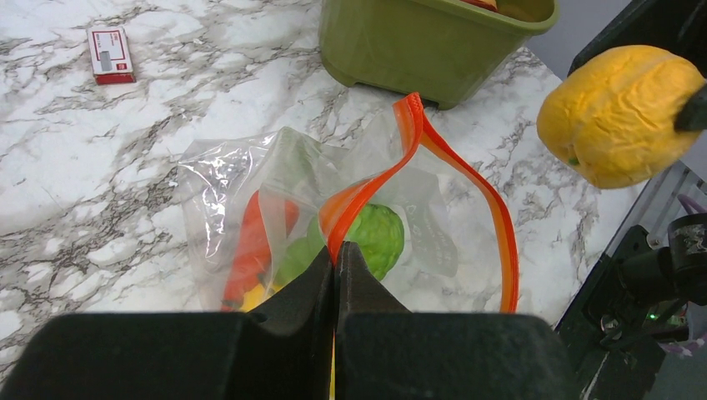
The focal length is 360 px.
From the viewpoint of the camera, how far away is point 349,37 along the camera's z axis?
0.423 m

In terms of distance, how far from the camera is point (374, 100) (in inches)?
19.65

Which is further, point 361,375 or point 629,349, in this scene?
point 629,349

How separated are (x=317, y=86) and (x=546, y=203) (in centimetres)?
36.1

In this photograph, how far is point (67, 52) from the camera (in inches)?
15.66

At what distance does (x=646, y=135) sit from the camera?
0.138m

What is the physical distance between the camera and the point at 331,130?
1.500 feet

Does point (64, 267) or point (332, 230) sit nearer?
point (332, 230)

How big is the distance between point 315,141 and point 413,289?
21.0 centimetres

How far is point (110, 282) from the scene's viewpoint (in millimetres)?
317

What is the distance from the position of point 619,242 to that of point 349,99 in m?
0.441

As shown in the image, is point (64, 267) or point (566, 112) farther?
point (64, 267)

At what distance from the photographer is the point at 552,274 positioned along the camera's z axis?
1.517 feet

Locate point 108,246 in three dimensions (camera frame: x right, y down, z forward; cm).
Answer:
(-22.8, 3.8, 32.9)

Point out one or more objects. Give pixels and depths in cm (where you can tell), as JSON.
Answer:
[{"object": "orange-red zipper", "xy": [503, 225]}, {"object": "green fruit", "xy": [377, 236], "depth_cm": 25.6}]

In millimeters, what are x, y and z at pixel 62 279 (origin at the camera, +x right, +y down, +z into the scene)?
(-254, 65, 308)

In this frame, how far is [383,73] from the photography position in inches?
18.17

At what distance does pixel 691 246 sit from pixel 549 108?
1.207 feet
